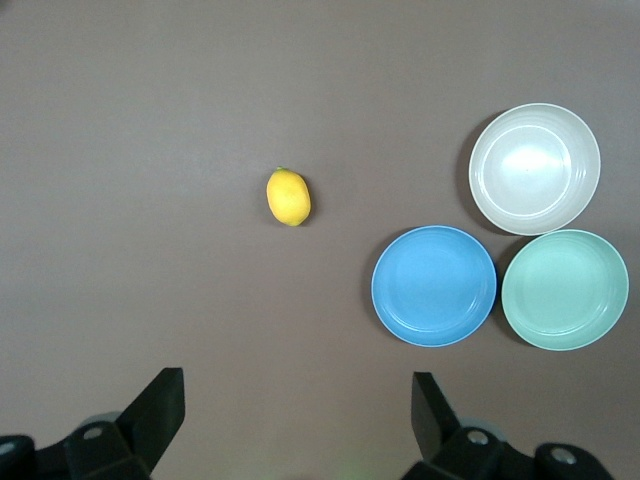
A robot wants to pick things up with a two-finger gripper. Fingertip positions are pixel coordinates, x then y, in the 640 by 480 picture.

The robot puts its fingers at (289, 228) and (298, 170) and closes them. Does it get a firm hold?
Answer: Yes

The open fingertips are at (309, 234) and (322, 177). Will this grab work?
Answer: No

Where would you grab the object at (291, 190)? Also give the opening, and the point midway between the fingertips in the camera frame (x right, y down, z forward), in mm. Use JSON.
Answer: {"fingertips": [[262, 197], [316, 196]], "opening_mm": 83, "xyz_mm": [-51, -73, 593]}

